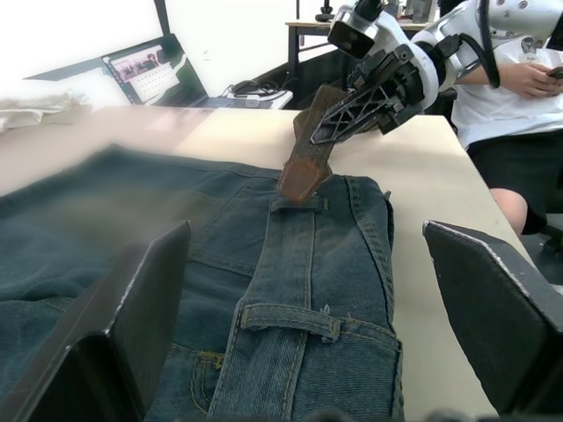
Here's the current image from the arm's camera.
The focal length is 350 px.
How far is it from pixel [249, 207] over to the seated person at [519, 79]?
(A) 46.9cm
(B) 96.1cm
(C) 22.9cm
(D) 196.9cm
B
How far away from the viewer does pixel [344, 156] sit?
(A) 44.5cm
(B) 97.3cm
A
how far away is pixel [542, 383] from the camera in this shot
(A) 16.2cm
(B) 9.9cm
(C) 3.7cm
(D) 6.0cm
D
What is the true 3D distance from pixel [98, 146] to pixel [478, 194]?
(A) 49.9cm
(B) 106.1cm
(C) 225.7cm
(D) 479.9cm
A
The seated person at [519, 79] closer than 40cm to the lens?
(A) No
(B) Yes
A
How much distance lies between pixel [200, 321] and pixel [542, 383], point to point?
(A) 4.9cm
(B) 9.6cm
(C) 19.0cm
C
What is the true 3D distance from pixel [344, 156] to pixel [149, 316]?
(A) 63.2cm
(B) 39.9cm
B
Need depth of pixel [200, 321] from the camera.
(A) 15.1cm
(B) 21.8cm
B
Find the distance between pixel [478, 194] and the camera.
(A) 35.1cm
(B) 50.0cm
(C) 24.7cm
A
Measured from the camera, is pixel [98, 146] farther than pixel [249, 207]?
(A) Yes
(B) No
A
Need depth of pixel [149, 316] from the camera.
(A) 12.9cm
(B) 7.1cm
B
